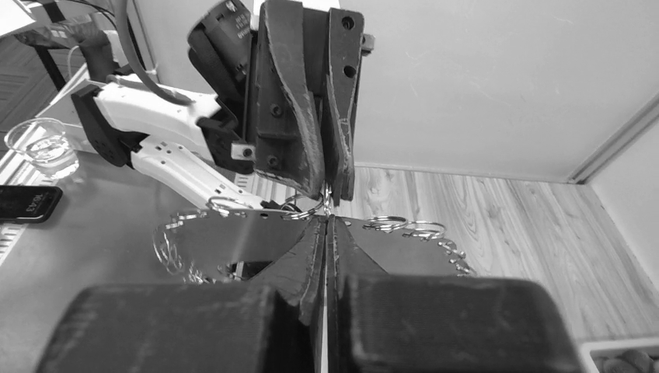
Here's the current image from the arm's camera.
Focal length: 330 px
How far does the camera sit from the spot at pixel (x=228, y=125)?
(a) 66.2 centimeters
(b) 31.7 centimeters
b
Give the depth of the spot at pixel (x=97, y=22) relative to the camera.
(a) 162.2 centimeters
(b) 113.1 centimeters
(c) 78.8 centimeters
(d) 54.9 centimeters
d
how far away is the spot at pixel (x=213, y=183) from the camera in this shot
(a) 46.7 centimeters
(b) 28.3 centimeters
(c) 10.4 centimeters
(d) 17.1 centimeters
a
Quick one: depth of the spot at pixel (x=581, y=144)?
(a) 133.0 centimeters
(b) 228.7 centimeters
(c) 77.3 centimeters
c
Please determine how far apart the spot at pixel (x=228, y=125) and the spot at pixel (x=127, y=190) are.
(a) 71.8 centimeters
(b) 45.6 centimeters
b
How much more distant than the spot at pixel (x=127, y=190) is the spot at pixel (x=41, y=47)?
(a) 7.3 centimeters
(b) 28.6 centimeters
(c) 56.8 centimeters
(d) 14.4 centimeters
c
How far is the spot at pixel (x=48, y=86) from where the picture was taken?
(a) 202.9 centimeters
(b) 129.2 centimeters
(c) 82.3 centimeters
a
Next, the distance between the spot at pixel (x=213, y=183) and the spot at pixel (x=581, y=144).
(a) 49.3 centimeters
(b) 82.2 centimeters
b
